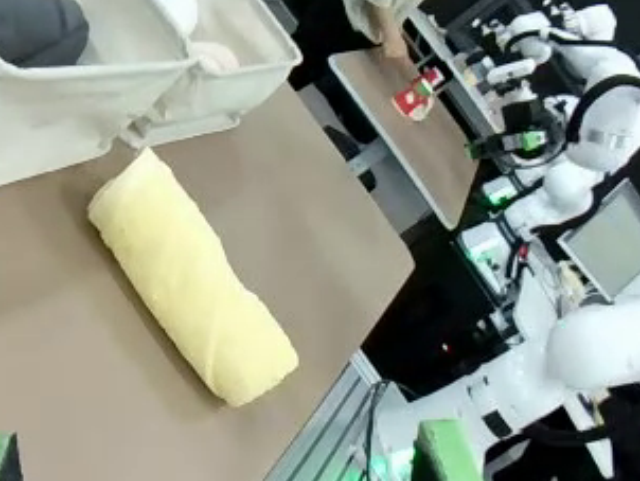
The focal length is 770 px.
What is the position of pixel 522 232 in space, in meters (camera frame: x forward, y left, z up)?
(2.223, -0.600, 0.024)

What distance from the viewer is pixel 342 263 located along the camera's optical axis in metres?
1.013

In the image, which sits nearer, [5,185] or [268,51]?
[5,185]

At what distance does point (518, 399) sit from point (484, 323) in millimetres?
1066

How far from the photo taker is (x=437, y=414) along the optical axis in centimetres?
111.2

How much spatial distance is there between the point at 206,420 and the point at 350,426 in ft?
1.776

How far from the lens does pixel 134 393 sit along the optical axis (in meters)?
0.550

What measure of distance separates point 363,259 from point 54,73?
691 mm

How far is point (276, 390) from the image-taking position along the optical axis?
2.332 ft

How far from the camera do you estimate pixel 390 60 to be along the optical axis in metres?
2.906

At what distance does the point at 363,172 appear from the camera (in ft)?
7.594

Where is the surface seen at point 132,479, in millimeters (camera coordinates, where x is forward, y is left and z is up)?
(499, 126, -166)

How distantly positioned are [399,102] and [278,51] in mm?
1680

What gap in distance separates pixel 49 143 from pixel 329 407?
0.647m

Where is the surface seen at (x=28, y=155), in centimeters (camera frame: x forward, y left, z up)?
(55.6, 22.2, 6.6)

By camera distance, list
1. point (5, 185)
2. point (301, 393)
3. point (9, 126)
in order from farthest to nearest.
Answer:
point (301, 393) → point (5, 185) → point (9, 126)

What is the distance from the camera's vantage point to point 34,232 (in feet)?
1.830

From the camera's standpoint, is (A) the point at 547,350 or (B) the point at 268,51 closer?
(B) the point at 268,51

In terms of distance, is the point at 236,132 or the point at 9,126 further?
the point at 236,132

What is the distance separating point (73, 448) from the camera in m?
0.471

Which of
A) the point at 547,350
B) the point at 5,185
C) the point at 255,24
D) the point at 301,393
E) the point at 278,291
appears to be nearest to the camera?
the point at 5,185

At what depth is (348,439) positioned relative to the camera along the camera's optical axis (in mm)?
1081

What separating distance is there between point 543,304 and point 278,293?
74.10 inches
